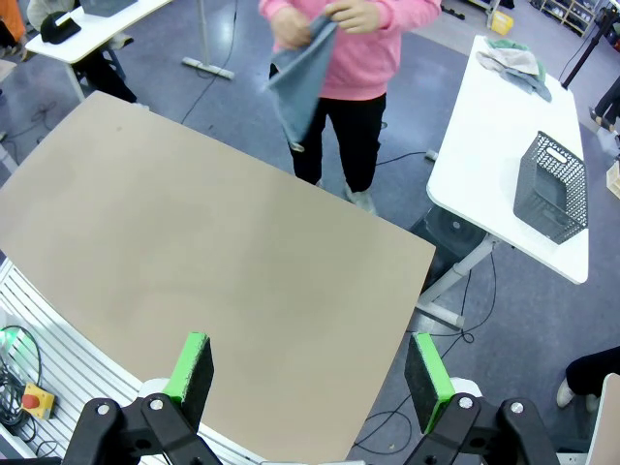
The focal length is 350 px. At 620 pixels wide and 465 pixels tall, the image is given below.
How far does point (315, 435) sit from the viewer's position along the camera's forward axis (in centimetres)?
60.4

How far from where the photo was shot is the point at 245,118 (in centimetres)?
213.6

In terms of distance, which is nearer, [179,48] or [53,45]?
[53,45]

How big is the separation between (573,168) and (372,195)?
1.150 meters

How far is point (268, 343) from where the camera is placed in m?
0.680

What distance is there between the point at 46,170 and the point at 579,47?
639.6 centimetres

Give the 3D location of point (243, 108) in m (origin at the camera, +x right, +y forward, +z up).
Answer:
(-0.449, 2.179, 0.868)

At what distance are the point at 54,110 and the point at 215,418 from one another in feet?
8.943

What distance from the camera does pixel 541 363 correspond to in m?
1.579

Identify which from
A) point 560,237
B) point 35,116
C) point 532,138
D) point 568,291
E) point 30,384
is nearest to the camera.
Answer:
point 30,384

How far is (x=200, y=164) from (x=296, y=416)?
643 mm

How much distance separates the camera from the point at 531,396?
4.897 feet

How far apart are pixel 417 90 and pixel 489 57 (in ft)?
4.056

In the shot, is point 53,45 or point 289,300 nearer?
point 289,300

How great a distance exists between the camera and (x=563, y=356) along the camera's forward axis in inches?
63.11

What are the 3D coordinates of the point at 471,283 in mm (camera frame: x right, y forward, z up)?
(866, 1766, -237)

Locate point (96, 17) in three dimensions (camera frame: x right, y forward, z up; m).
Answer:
(-1.063, 1.245, 1.095)

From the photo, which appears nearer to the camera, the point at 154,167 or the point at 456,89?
the point at 154,167

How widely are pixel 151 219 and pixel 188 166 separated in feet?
0.573

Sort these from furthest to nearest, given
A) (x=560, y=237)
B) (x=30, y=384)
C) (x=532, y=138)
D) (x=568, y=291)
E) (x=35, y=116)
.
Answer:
(x=35, y=116)
(x=568, y=291)
(x=532, y=138)
(x=560, y=237)
(x=30, y=384)

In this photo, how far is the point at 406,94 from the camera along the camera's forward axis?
2.419 meters

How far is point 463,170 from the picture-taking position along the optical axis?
37.50 inches

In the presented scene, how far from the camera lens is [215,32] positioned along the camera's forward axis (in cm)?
261.0
